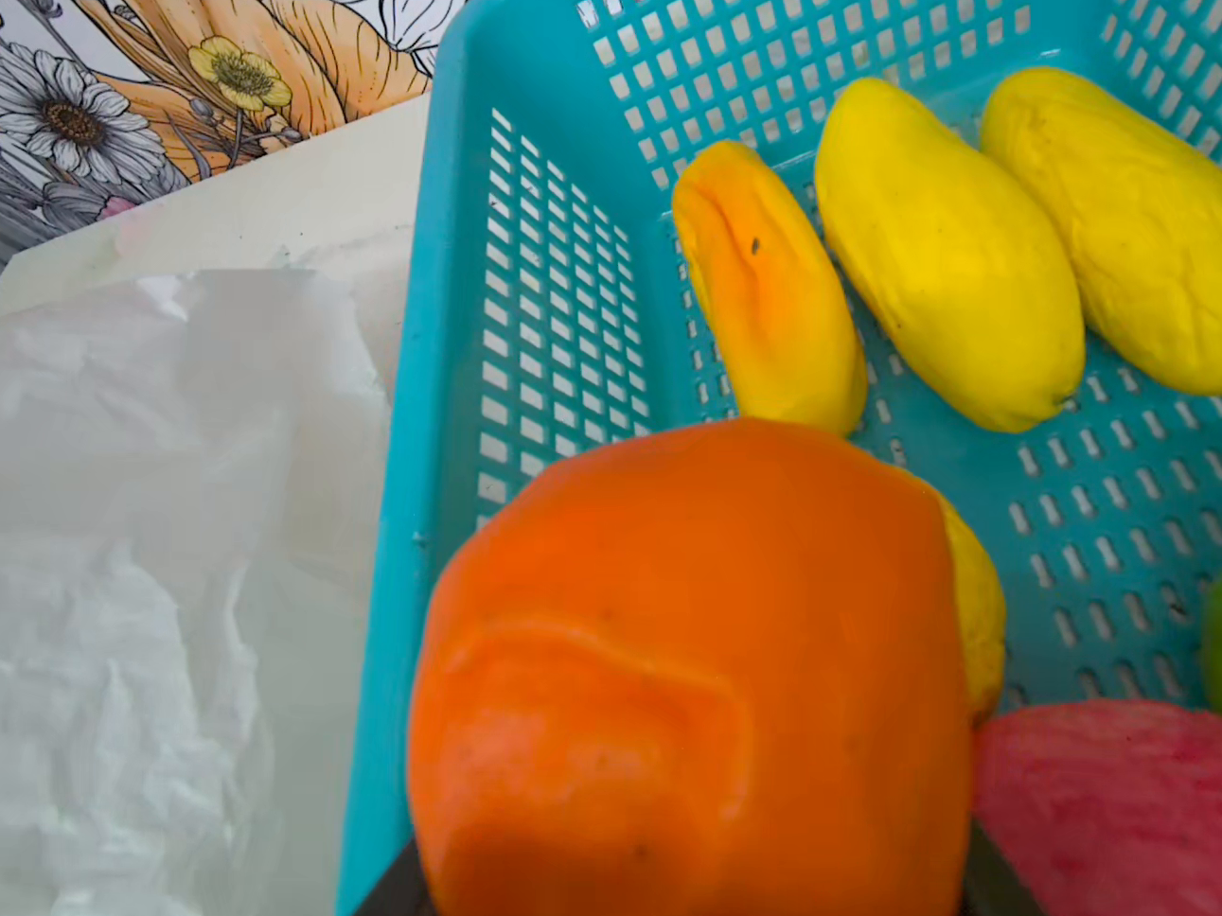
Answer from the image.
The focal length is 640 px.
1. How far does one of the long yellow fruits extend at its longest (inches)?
4.5 inches.
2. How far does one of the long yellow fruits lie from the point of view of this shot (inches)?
7.1 inches.
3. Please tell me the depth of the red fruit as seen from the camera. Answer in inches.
4.6 inches.
